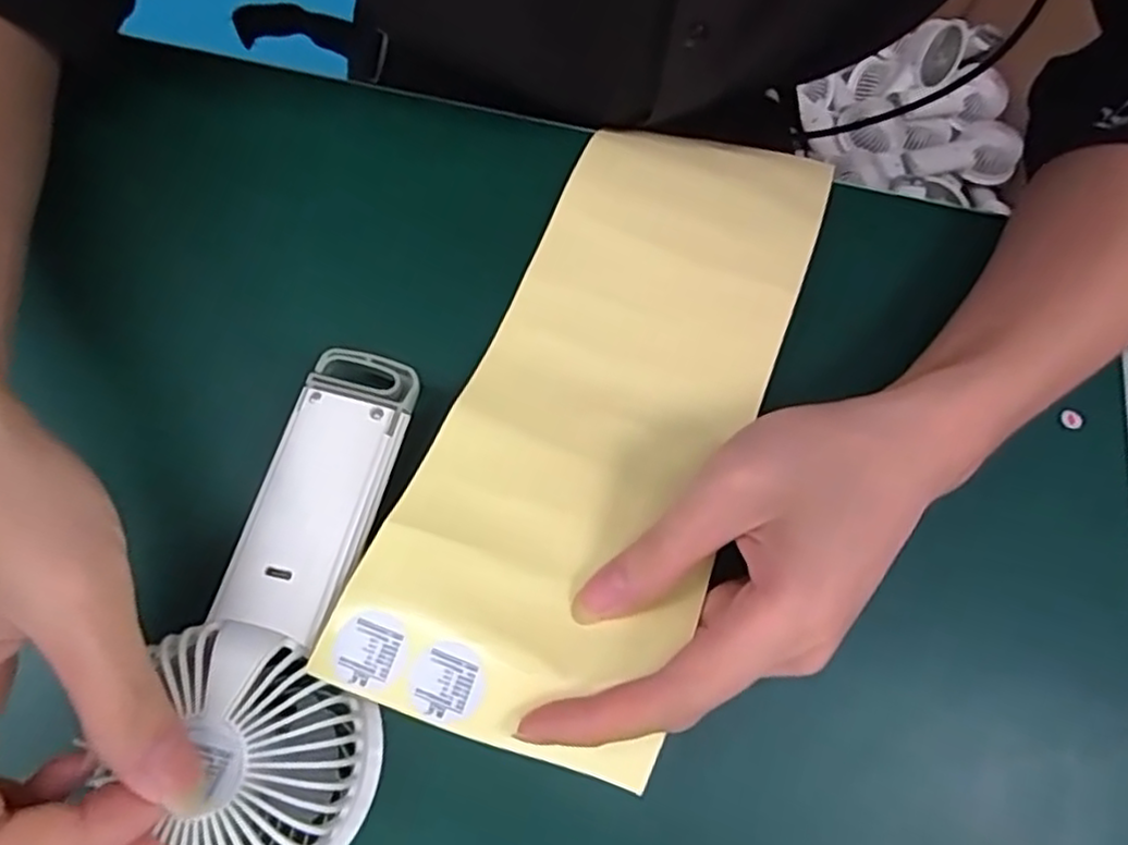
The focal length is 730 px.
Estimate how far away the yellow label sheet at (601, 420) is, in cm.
28.4
